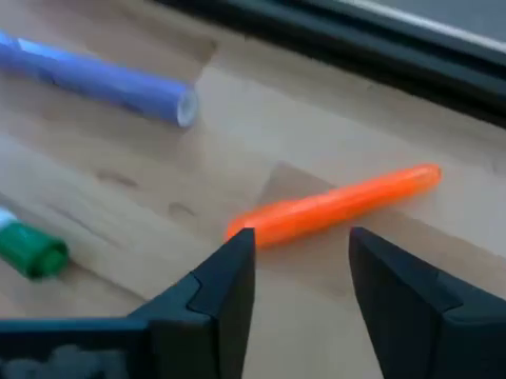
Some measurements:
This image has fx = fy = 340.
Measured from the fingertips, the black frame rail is 4 in away.
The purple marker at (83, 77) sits 5 in from the gripper's fingertips.
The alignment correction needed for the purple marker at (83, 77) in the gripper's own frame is 4 in to the left and 2 in up.
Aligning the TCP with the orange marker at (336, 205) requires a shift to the right.
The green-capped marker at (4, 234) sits 5 in from the camera.
